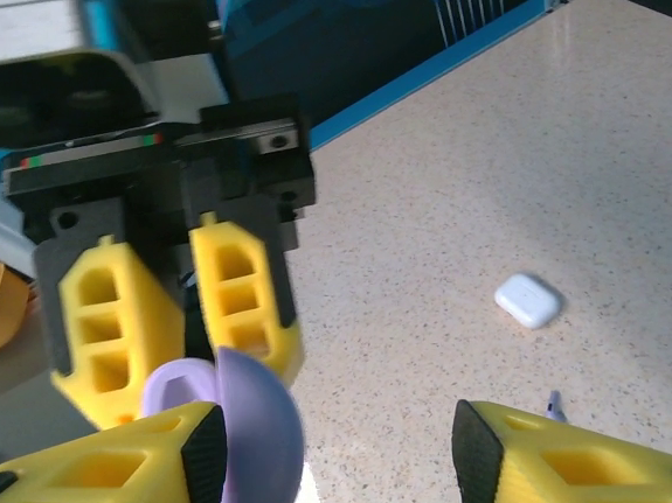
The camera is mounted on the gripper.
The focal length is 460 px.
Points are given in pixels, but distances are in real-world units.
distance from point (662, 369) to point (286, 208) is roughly 40 cm
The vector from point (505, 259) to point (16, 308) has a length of 79 cm.
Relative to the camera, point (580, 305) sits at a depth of 46 cm.
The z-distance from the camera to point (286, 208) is 16 cm.
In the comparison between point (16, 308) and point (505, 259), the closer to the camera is point (505, 259).
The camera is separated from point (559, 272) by 48 cm.
